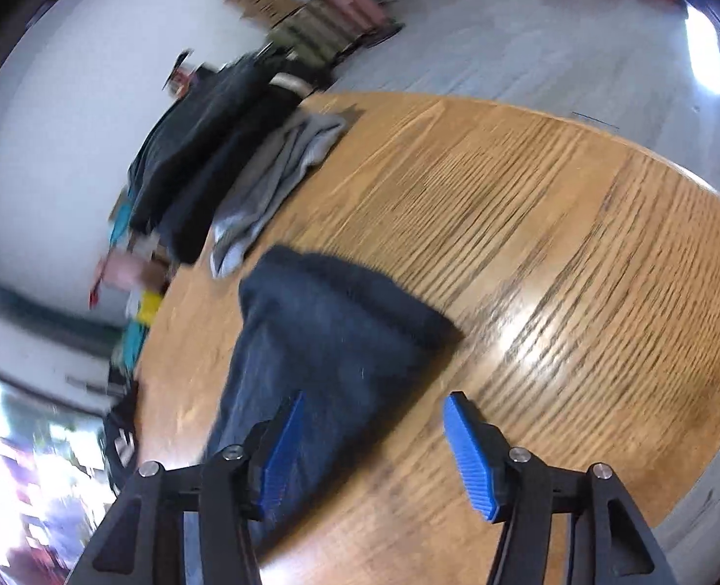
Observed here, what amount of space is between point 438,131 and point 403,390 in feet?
0.697

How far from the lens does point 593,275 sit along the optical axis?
11.5cm

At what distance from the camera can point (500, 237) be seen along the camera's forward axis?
15.8cm

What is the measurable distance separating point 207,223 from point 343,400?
266 millimetres

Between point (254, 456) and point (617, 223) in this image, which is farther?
point (617, 223)

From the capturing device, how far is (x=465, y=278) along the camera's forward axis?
0.165 m

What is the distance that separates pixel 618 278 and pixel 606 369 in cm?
4.5

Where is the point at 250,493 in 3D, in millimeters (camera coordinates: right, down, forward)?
(-29, 51, 60)

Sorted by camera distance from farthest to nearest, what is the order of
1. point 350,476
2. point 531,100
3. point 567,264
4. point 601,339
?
point 531,100, point 350,476, point 567,264, point 601,339

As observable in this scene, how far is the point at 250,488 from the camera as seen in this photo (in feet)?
0.203

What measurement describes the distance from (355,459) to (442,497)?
59 millimetres

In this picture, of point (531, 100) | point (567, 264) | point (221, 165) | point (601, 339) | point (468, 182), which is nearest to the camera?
point (601, 339)

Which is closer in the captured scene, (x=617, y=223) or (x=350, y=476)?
(x=617, y=223)

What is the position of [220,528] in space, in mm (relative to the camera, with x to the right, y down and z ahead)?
(-31, 50, 45)

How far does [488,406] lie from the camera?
0.129 meters

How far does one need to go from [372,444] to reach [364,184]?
219mm

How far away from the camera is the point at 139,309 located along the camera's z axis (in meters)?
1.977

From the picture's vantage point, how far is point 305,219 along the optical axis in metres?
0.312

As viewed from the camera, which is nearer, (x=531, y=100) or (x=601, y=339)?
(x=601, y=339)

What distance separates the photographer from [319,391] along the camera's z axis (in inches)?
6.96

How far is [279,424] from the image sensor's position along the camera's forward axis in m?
0.093

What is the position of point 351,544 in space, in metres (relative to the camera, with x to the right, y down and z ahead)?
(-0.007, 0.156, 0.138)

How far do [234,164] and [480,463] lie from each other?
34.3cm
